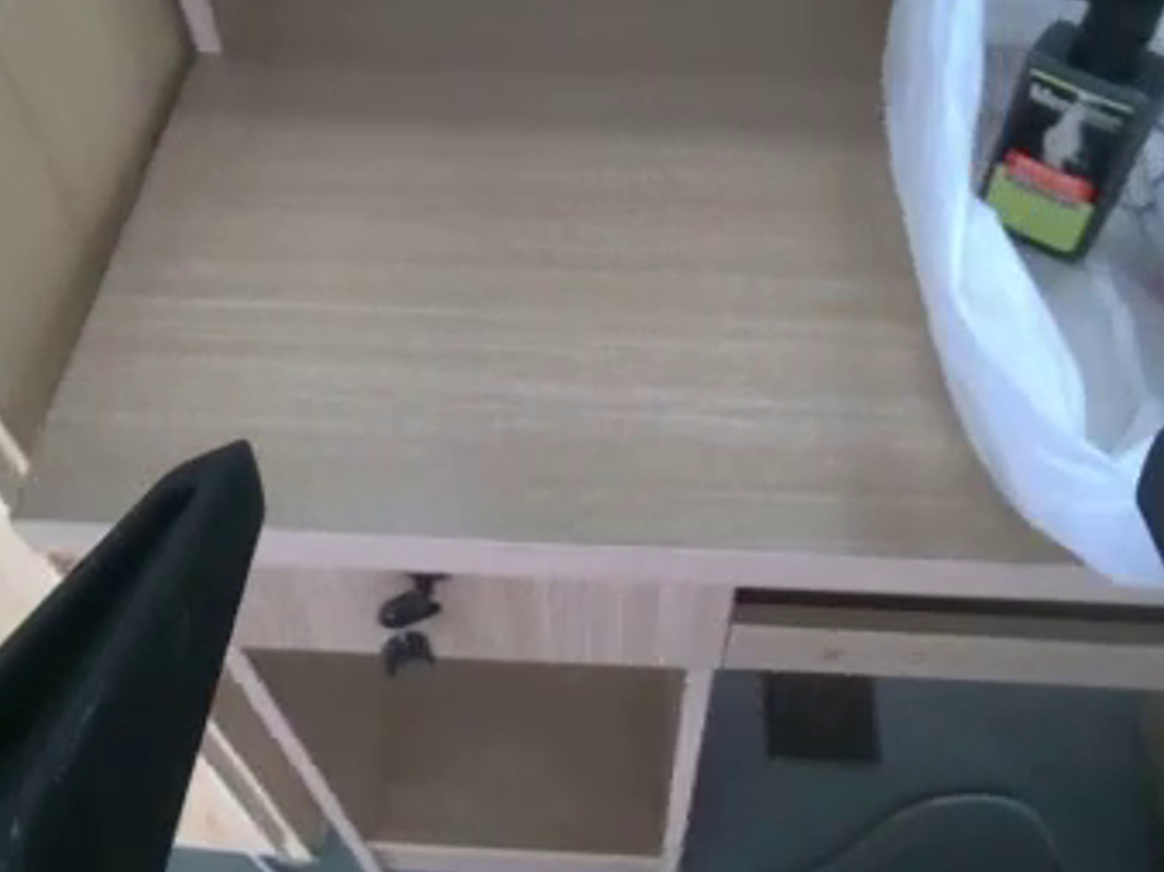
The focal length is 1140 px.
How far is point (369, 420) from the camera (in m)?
0.517
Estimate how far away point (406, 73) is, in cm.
65.3
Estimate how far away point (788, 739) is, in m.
1.186
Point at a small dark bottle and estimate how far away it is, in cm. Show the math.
Location: (1097, 80)
Endpoints: (1021, 80), (1144, 133)
Apparent size = sqrt((1144 - 1021)^2 + (133 - 80)^2) = 134 px
Actual size: about 5.9 cm
Distance from the camera = focal length * actual size / apparent size = 1140 * 5.9 / 134 = 50.2 cm
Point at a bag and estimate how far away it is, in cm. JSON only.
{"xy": [1127, 345], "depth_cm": 54.3}
